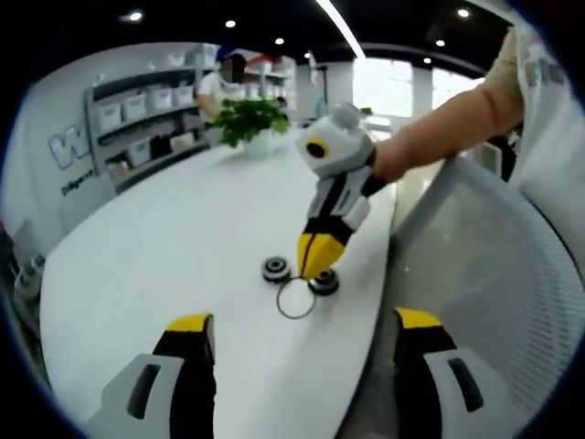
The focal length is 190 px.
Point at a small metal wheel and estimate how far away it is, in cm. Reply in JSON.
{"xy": [277, 270], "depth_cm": 25.8}
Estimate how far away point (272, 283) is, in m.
0.26
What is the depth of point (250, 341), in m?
0.19
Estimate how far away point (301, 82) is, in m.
4.03
